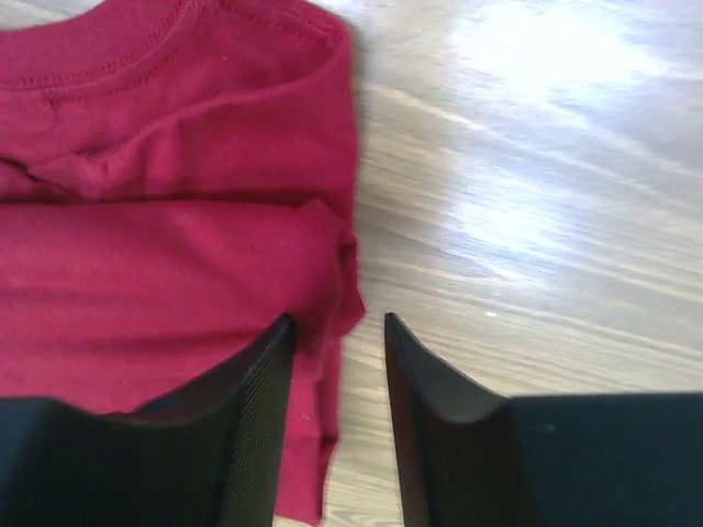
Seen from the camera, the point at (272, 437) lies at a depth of 10.6 centimetres.
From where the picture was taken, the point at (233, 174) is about 16.0 centimetres away.
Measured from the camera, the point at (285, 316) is 14.3 centimetres away.
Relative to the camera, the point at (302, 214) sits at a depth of 15.3 centimetres.
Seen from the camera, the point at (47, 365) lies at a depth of 18.1 centimetres.
